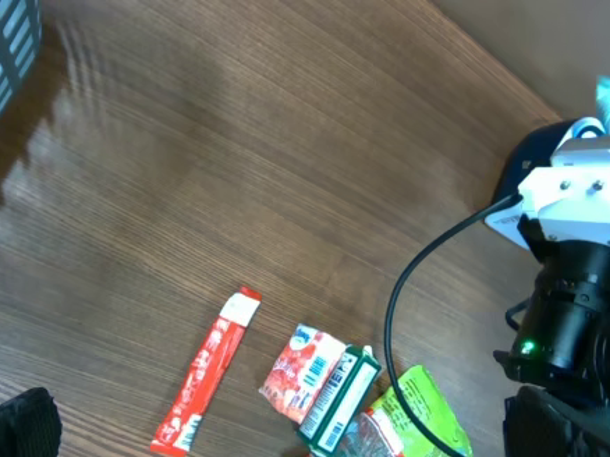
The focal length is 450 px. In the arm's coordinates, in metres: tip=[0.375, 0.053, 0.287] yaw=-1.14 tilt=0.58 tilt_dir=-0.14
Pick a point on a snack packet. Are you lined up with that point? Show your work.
Snack packet: pixel (307, 361)
Where the gripper would land: (163, 299)
Error right in the picture ≈ 0.110 m
Error up in the picture ≈ -0.048 m
Picture right, in the arm's axes = (cos(yaw), sin(yaw)) = (cos(-1.14), sin(-1.14)) = (0.418, -0.909)
Picture up, in the arm's axes = (-sin(yaw), cos(yaw)) = (0.909, 0.418)
Move = error right × picture right + error up × picture up = 0.110 × (0.418, -0.909) + (-0.048) × (0.909, 0.418) = (0.002, -0.120) m
Target = tip + move = (0.375, 0.053) + (0.002, -0.120) = (0.377, -0.067) m
Distance to move = √(0.002² + (-0.120)²) = 0.120 m
Lined up (within 0.02 m)? 0.120 ≥ 0.02, so no
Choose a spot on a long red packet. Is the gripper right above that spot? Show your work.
Long red packet: pixel (174, 438)
Where the gripper would land: (163, 299)
Error right in the picture ≈ 0.010 m
Error up in the picture ≈ -0.115 m
Picture right, in the arm's axes = (cos(yaw), sin(yaw)) = (cos(-1.14), sin(-1.14)) = (0.418, -0.909)
Picture up, in the arm's axes = (-sin(yaw), cos(yaw)) = (0.909, 0.418)
Move = error right × picture right + error up × picture up = 0.010 × (0.418, -0.909) + (-0.115) × (0.909, 0.418) = (-0.100, -0.057) m
Target = tip + move = (0.375, 0.053) + (-0.100, -0.057) = (0.275, -0.004) m
Distance to move = √((-0.100)² + (-0.057)²) = 0.115 m
Lined up (within 0.02 m)? 0.115 ≥ 0.02, so no
